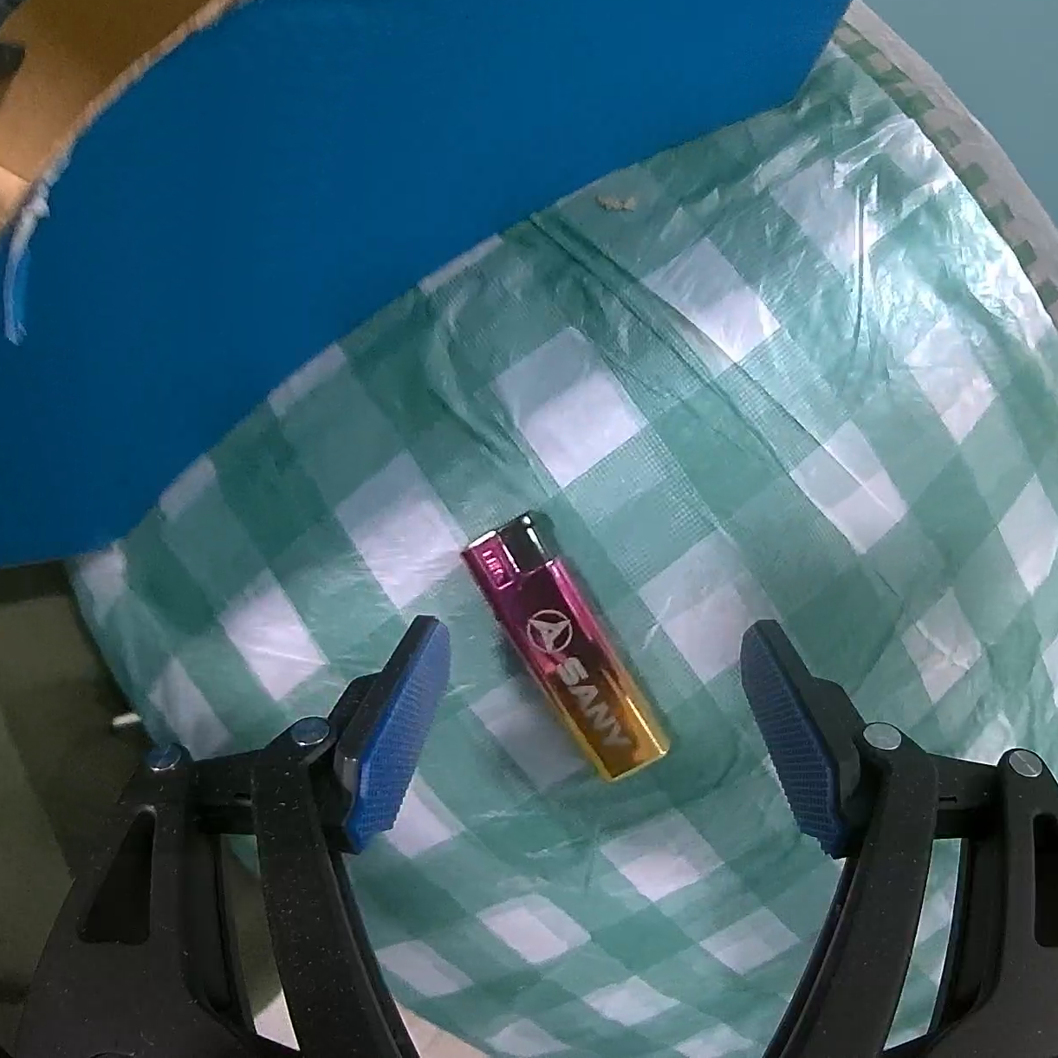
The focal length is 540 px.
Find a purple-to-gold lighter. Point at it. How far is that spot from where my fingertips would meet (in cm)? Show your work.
Where the fingertips would meet: pixel (596, 639), depth: about 12.9 cm
Purple-to-gold lighter: pixel (525, 582), depth: about 13.7 cm
Ahead = object depth - fingertip depth = 13.7 - 12.9 = 0.8 cm
Right of the fingertips: about -1.8 cm
Down from the fingertips: about -1.3 cm
Straight-line distance = sqrt(ahead^2 + right^2 + down^2) = sqrt(0.8^2 + (-1.8)^2 + (-1.3)^2) = 2.4 cm
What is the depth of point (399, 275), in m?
0.132
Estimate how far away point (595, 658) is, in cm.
13.6
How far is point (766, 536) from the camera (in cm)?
14.7
